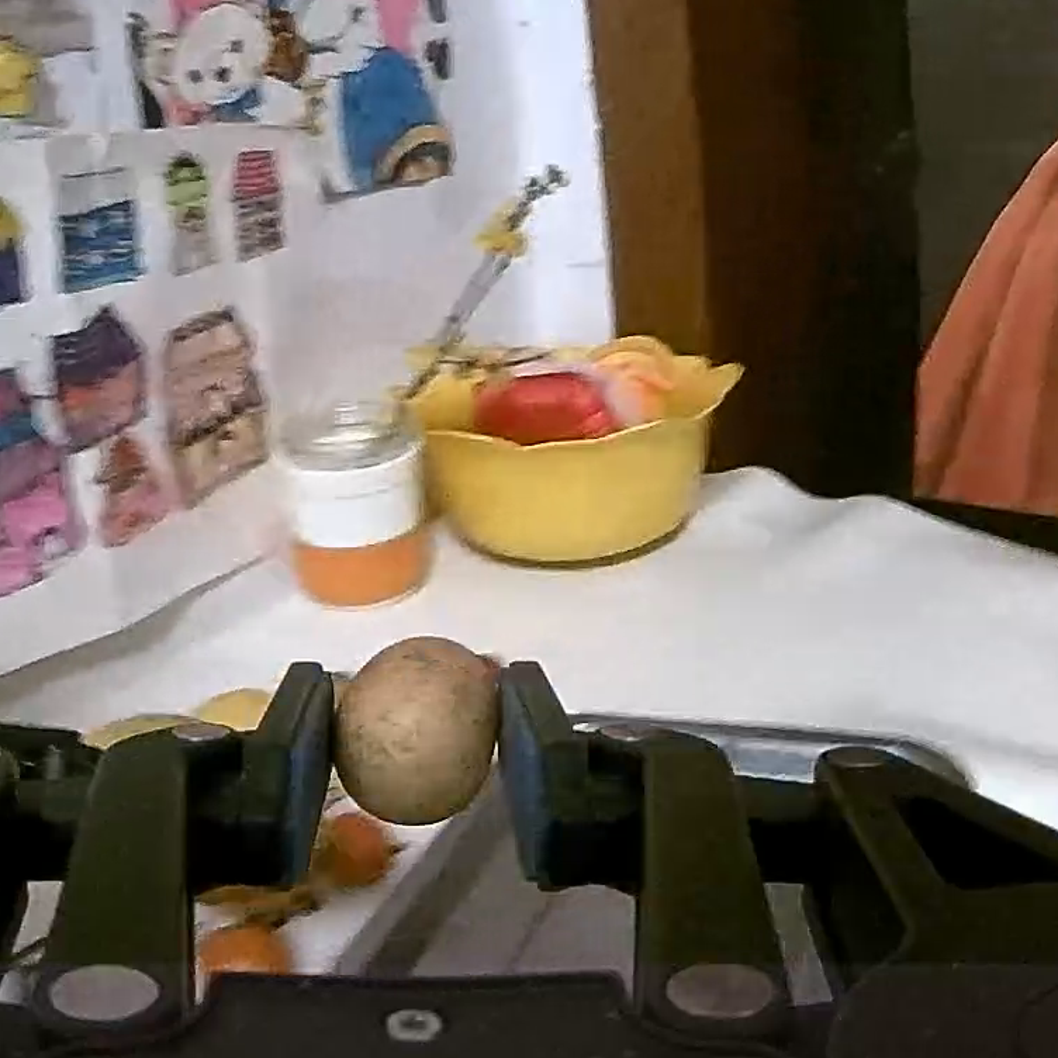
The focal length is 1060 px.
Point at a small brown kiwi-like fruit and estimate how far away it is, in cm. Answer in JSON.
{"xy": [414, 740], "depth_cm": 12.2}
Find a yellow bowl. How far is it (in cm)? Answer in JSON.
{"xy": [578, 498], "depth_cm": 60.3}
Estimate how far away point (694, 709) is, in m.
0.486
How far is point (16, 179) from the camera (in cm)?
47.2
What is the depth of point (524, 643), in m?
0.567
